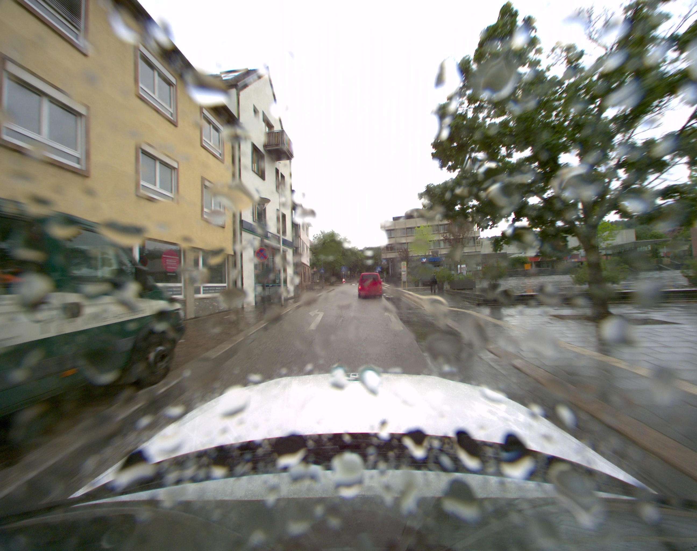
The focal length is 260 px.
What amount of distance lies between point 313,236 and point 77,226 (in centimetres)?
5940

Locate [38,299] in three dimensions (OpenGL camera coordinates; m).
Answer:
(-2.92, -0.24, -2.43)

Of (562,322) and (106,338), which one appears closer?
(106,338)

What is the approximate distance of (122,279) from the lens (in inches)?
128

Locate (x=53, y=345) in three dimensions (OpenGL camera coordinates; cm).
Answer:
(-293, -69, -255)

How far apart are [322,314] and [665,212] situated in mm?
10492

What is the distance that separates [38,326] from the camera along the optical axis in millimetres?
2400

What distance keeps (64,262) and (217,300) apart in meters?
11.2

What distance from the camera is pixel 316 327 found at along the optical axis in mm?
7904

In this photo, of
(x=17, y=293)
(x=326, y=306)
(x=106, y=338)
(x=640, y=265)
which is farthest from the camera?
(x=640, y=265)

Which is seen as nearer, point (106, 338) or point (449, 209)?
point (106, 338)

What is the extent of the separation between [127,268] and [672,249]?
11701 cm

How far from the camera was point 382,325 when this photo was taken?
8122 mm

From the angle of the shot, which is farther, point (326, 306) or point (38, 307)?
point (326, 306)

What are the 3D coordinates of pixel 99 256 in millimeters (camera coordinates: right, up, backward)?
(-2838, 188, -2910)

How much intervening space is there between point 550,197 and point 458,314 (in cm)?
469

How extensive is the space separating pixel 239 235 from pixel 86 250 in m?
12.1

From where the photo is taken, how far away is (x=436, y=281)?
755 inches

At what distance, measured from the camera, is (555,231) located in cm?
796

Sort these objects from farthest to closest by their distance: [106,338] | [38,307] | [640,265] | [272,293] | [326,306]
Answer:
[640,265], [272,293], [326,306], [106,338], [38,307]

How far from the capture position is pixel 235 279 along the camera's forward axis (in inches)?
547

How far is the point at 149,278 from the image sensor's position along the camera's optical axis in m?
3.63

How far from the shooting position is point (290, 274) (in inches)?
847
